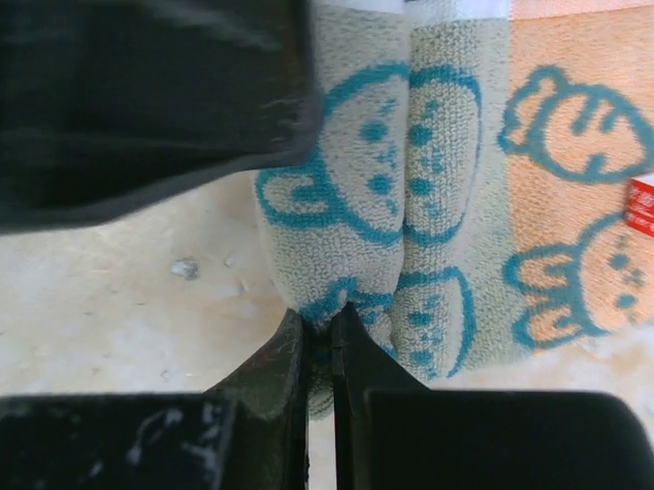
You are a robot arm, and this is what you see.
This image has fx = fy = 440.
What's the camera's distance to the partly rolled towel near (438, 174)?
13.1 cm
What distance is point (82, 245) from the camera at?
13.7 cm
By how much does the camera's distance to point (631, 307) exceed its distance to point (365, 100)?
5.6 cm
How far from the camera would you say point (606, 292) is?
16.9 cm
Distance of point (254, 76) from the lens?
6.9 cm
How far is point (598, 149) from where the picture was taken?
16.3 cm
